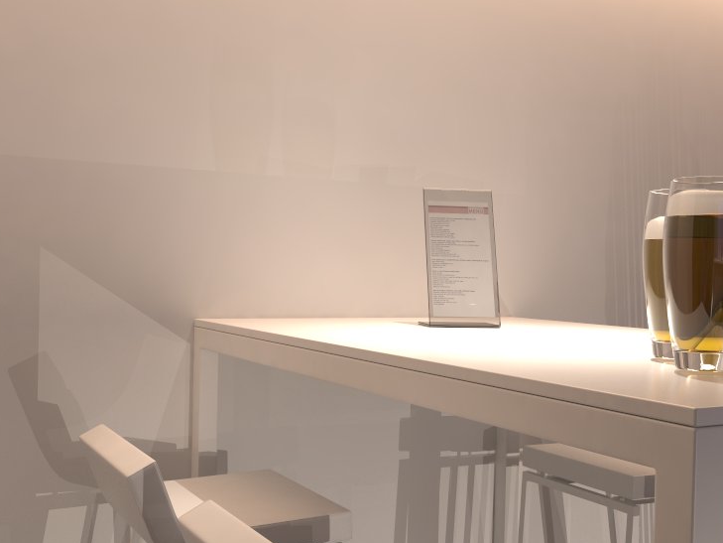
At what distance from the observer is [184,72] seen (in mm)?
2150

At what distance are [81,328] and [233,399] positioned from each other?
425mm

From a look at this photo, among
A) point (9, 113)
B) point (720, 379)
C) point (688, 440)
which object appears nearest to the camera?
point (688, 440)

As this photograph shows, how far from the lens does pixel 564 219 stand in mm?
2758

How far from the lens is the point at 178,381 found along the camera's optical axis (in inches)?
84.6

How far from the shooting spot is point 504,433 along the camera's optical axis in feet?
8.54

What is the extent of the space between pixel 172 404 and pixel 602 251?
57.9 inches

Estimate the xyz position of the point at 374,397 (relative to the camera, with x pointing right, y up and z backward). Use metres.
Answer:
(0.04, -0.35, -2.43)

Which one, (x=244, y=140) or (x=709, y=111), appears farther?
(x=709, y=111)

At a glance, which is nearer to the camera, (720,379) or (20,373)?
(720,379)

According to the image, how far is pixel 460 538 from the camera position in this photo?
8.46 ft

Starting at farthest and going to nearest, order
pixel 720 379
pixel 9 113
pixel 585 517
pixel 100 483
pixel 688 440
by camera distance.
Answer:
pixel 585 517
pixel 9 113
pixel 100 483
pixel 720 379
pixel 688 440

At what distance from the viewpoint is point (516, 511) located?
2.61m

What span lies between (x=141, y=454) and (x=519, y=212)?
149 cm

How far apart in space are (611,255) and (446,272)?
977mm

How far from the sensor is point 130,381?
6.86 ft

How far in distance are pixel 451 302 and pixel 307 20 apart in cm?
85

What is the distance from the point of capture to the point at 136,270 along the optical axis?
6.87 feet

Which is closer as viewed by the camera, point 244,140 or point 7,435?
point 7,435

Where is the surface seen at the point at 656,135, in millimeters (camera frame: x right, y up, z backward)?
(974, 449, -2950)

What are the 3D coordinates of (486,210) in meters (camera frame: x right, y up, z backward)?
(0.30, 0.15, -2.15)

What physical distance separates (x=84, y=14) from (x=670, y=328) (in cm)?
150

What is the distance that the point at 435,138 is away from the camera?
8.26 feet
